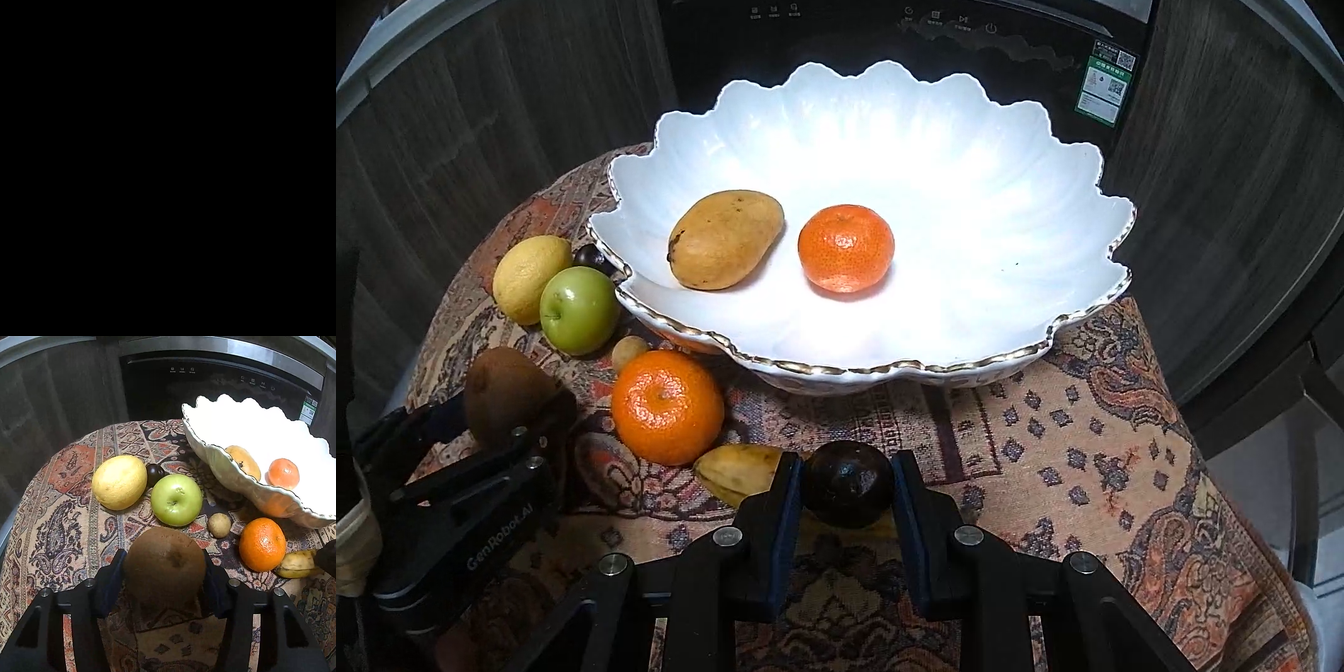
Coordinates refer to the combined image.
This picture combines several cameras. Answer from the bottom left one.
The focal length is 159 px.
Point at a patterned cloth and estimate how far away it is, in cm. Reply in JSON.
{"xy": [59, 516], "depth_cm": 17.1}
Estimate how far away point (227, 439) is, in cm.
23.1
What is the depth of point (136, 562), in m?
0.082
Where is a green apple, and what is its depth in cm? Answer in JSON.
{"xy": [176, 499], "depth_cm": 13.2}
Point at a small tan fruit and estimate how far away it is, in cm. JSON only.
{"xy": [219, 524], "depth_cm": 13.7}
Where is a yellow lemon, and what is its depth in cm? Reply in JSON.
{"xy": [119, 481], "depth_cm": 13.9}
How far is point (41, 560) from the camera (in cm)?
13.7
